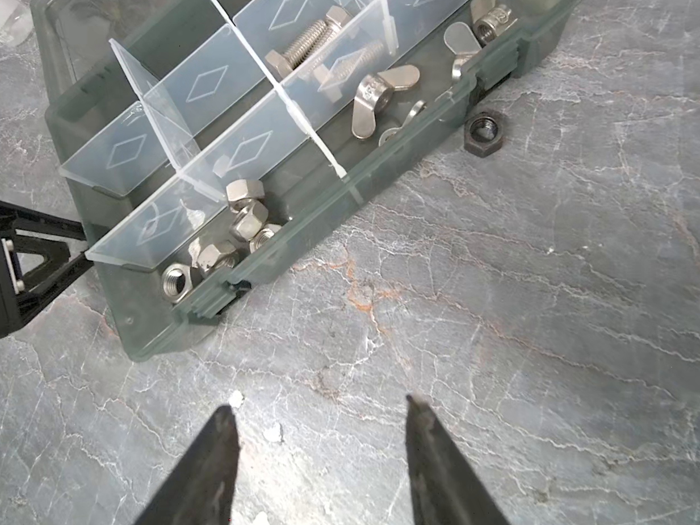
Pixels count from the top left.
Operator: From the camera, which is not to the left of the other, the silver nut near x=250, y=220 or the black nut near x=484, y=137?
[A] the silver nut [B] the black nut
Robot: B
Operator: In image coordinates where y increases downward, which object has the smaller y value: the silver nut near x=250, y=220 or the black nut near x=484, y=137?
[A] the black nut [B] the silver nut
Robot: A
